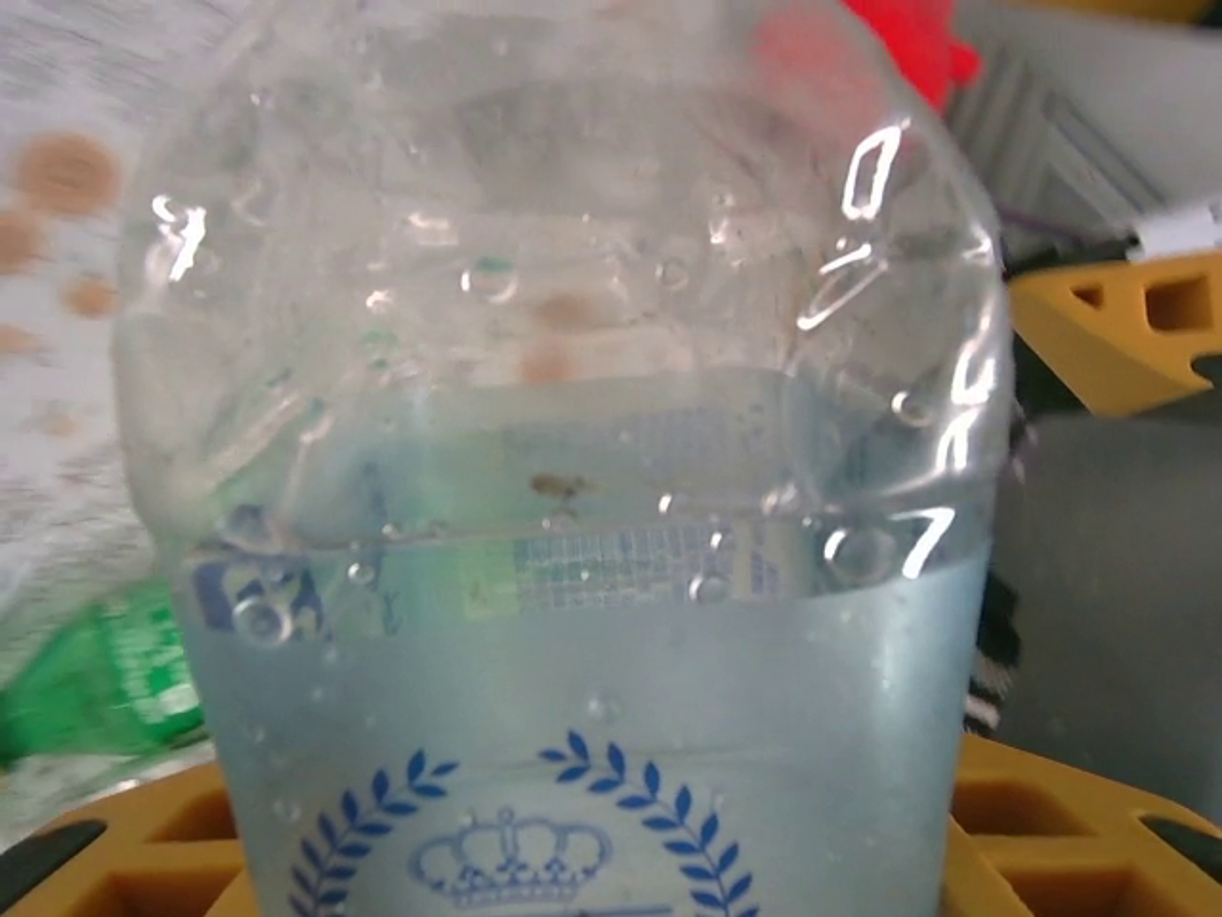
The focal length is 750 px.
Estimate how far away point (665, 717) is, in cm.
3.5
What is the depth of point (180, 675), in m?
0.265
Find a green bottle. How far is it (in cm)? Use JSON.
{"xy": [107, 688], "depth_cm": 25.8}
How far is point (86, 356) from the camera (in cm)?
32.2
